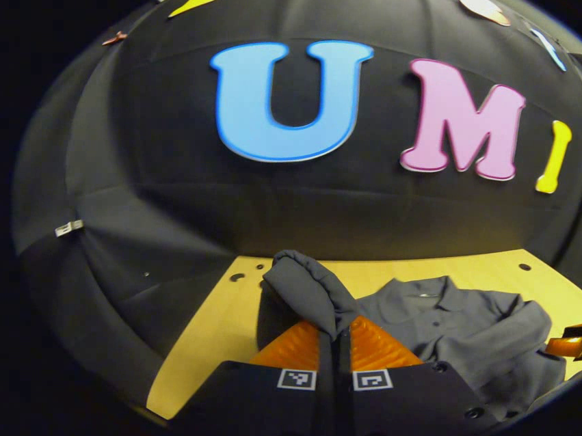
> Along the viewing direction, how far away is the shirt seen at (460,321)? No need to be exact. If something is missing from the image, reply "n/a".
0.32 m
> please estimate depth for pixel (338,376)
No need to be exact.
0.07 m
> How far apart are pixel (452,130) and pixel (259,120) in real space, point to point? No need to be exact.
0.41 m
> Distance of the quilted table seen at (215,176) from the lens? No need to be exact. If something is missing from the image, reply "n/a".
n/a
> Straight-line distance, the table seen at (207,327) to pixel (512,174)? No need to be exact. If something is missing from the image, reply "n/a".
0.85 m
